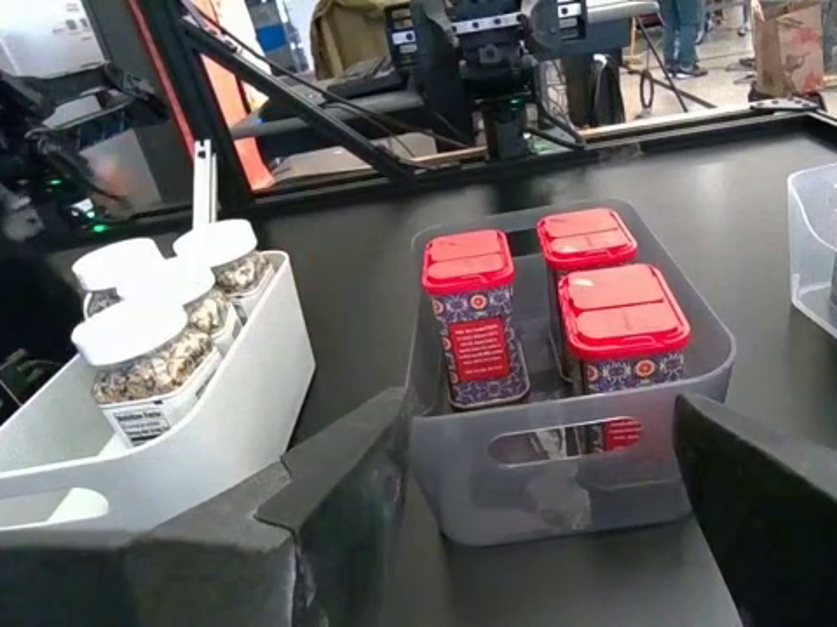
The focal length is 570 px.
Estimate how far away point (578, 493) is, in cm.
24.2
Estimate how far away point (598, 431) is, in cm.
22.4
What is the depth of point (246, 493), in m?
0.066
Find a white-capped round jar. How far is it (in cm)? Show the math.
Position in the image: (176, 279)
Opposite edges: (146, 271), (239, 323)
Span in the image = √((239 - 146)² + (323 - 271)²) = 107 px
Physical span ≈ 5.7 cm
Depth = focal length · physical span / span in the image = 570 · 5.7 / 107 = 30.4 cm
